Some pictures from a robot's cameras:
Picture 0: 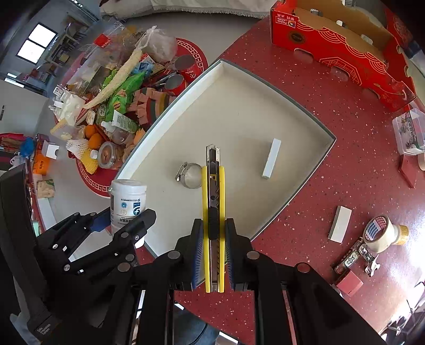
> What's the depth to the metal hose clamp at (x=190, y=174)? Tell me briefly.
225 millimeters, roughly.
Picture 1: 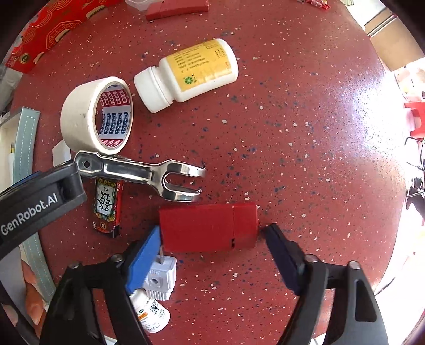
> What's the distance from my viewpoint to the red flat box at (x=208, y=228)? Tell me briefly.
Approximately 99 millimeters.
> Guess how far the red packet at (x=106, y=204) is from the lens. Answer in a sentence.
The red packet at (x=106, y=204) sits about 101 millimeters away.
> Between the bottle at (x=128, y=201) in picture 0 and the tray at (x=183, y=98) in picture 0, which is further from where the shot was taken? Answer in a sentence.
The tray is the farther one.
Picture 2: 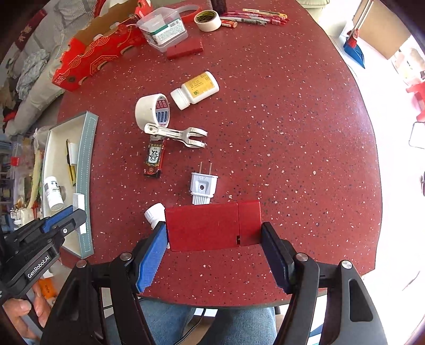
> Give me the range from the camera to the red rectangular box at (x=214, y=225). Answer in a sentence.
That's 107 millimeters.
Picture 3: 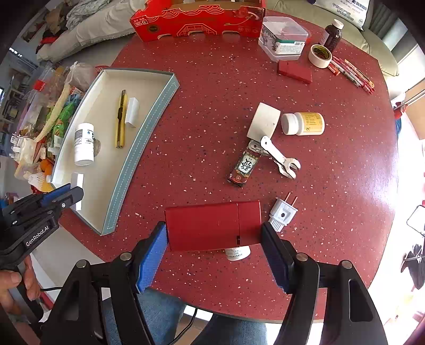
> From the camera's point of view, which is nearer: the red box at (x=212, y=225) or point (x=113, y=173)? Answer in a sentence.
The red box at (x=212, y=225) is closer.
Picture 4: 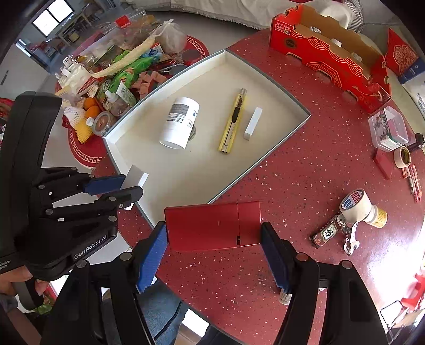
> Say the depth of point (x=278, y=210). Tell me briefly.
Roughly 227 millimeters from the viewpoint.
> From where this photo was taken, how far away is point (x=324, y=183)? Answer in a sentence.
Its depth is about 223 millimeters.
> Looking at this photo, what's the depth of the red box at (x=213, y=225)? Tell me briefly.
Roughly 109 millimeters.
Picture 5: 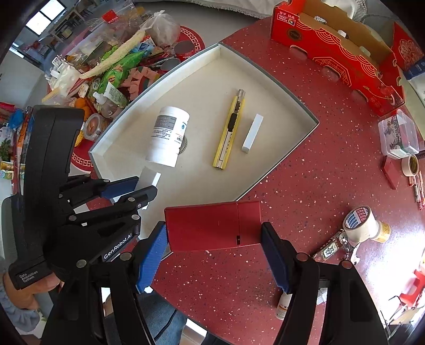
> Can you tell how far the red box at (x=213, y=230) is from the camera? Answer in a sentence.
Its depth is about 108 millimeters.
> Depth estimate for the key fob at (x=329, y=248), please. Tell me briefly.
185 millimeters from the camera.
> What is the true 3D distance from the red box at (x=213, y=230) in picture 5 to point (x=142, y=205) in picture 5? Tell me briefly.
Approximately 90 millimeters.
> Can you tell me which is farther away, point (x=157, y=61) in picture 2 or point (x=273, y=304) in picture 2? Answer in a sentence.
My answer is point (x=157, y=61) in picture 2.
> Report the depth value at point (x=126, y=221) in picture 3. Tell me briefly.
Somewhere near 242 millimeters.
